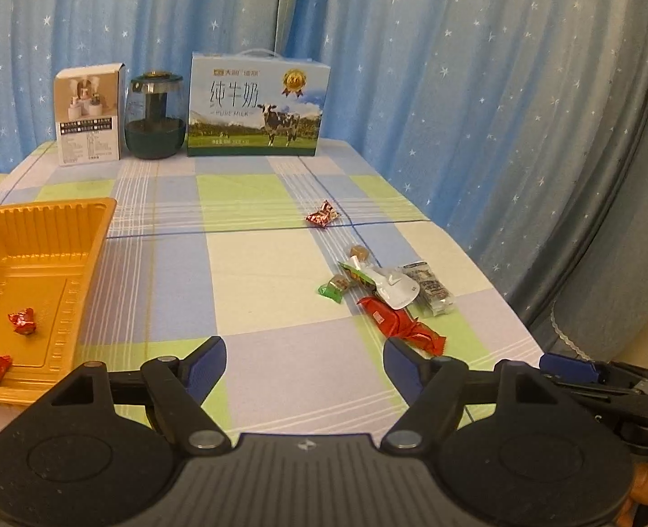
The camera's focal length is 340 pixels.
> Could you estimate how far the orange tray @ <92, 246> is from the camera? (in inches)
approx. 10.9 in
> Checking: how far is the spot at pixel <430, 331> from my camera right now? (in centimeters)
approx. 34.9 cm
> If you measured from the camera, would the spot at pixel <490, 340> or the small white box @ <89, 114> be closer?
the spot at pixel <490, 340>
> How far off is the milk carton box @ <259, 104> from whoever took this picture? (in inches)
approx. 23.6 in
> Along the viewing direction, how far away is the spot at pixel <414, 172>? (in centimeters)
approx. 96.7 cm
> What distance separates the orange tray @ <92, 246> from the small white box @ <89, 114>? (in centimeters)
approx. 38.4 cm
